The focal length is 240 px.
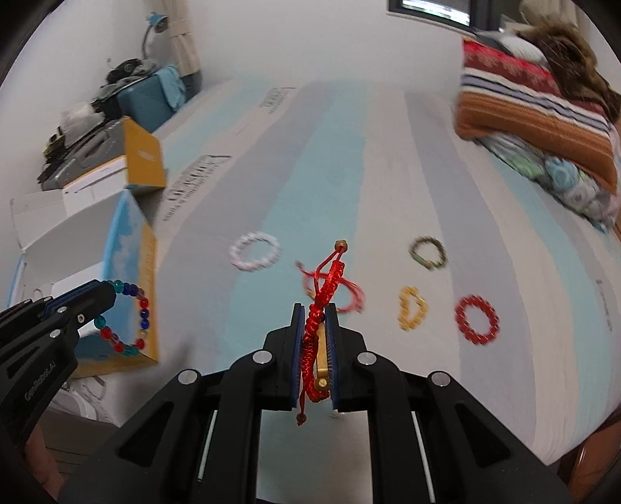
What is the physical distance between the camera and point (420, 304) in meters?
0.281

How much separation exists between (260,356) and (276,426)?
7.81 inches

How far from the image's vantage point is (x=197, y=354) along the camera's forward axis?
250mm

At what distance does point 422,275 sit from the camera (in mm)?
311

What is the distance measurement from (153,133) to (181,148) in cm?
32.5

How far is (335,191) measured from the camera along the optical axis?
0.439 m

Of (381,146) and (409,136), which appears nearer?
(381,146)

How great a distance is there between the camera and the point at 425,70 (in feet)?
2.501

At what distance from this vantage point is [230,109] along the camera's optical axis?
77.7cm

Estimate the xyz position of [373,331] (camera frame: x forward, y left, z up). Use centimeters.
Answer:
(26.5, -7.4, -9.4)

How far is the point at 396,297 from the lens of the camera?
29.1 centimetres

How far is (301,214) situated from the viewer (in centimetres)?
39.6

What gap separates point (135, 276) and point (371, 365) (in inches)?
12.42

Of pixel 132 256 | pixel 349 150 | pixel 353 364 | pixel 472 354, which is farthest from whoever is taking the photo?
pixel 349 150

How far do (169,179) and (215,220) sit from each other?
0.814 ft

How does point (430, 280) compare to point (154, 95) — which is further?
point (154, 95)

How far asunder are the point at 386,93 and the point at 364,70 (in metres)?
0.174

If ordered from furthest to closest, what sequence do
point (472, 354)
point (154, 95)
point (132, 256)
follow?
point (154, 95)
point (132, 256)
point (472, 354)

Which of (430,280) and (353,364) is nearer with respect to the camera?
(353,364)

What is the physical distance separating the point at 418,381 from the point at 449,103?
46.17 inches

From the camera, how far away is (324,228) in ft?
1.223

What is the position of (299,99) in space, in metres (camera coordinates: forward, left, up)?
(0.798, 0.048, 0.594)

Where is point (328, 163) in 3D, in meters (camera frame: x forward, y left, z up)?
(0.510, -0.040, 0.199)
